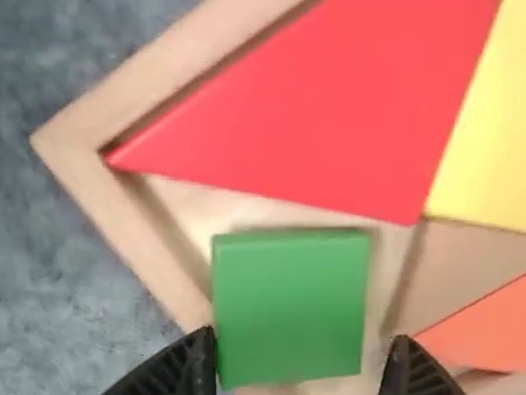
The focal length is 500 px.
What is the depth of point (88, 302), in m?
0.13
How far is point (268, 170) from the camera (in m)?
0.11
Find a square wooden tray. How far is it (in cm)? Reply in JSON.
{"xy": [434, 267], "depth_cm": 12.2}
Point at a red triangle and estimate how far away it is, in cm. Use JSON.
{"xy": [333, 117], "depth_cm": 10.3}
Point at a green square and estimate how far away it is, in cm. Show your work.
Pixel: (288, 286)
Edges: (289, 231), (296, 381)
Apparent span = sqrt((296 - 289)^2 + (381 - 231)^2) = 150 px
Real span ≈ 3.8 cm
Distance from the camera = focal length * real span / apparent span = 500 * 3.8 / 150 = 12.7 cm
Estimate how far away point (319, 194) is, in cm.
11.0
